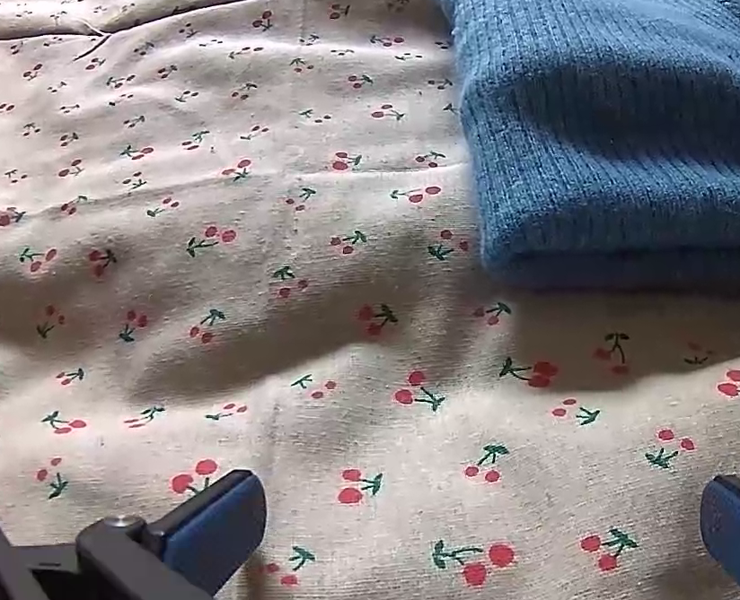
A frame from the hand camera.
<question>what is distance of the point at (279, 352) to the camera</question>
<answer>0.218 metres.</answer>
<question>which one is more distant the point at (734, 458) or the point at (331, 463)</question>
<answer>The point at (331, 463).</answer>
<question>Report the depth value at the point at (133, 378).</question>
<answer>0.221 metres.</answer>
